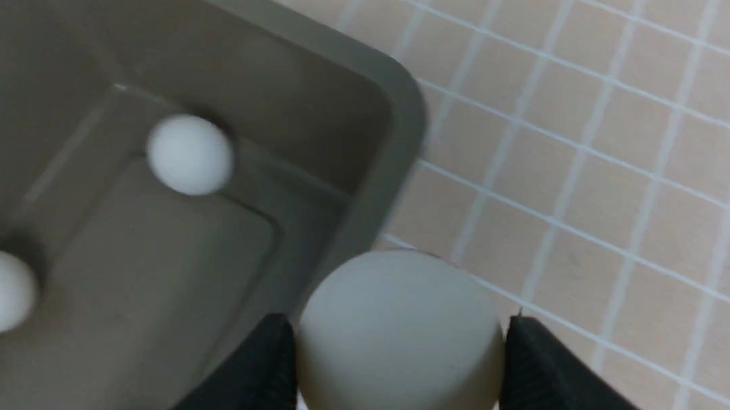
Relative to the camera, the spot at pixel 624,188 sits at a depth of 328 mm.
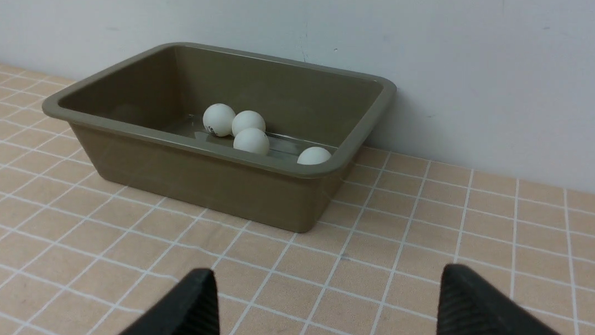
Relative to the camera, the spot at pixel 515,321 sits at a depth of 87 mm.
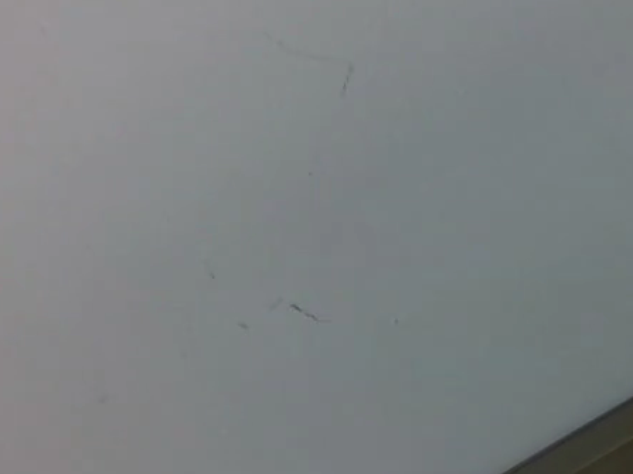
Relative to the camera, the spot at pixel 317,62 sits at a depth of 343 mm.
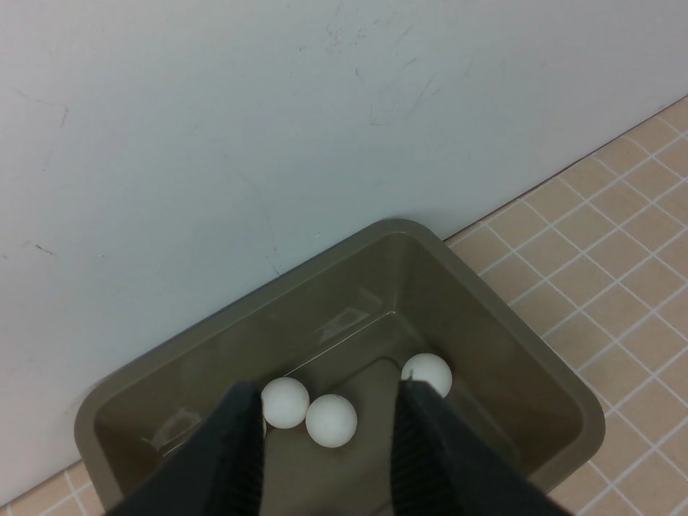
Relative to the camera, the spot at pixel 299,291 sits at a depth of 501 mm.
